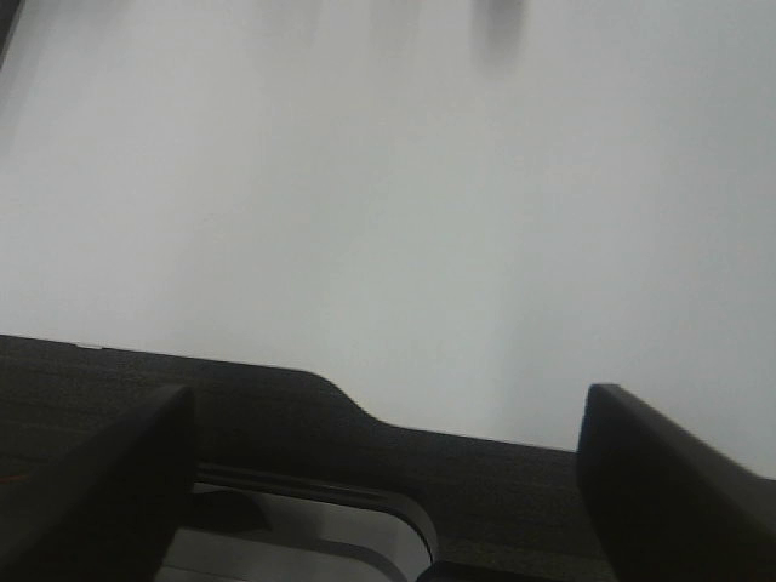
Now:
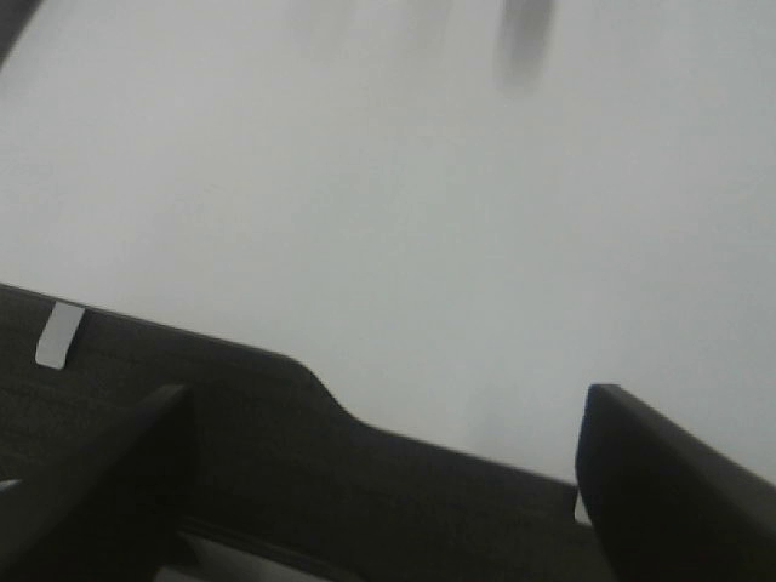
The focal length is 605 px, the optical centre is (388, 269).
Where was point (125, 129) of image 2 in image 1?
[116, 166]
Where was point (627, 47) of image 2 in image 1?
[607, 12]
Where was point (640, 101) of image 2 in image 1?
[625, 71]
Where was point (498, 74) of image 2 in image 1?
[477, 59]
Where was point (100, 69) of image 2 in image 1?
[79, 105]
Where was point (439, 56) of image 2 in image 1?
[414, 47]
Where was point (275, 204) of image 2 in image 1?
[273, 226]
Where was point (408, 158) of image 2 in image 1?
[395, 162]
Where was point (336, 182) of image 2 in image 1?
[328, 197]
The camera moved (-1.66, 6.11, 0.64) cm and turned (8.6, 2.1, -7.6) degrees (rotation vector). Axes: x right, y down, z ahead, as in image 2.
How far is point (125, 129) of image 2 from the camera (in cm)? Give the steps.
Match in image 1: (116, 166)
Lens distortion: small
Without the rotation = (116, 166) rotated by (-8.6, -2.1, 7.6) degrees = (104, 220)
Parallax in y = 220 - 129 = 91 px
Pixels from centre = 220 - 269 = -49 px
Depth = (focal length * move down - pixels from centre * move ahead) / parallax = (605 * 6.11 - (-49) * 0.64) / 91 = (3696.55 - (-31.36)) / 91 = 3727.91 / 91 = 41.0 cm
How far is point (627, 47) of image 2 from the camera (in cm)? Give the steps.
Match in image 1: (607, 12)
Lens distortion: small
Without the rotation = (607, 12) rotated by (-8.6, -2.1, 7.6) degrees = (597, 143)
Parallax in y = 143 - 47 = 96 px
Pixels from centre = 143 - 269 = -126 px
Depth = (focal length * move down - pixels from centre * move ahead) / parallax = (605 * 6.11 - (-126) * 0.64) / 96 = (3696.55 - (-80.64)) / 96 = 3777.19 / 96 = 39.3 cm
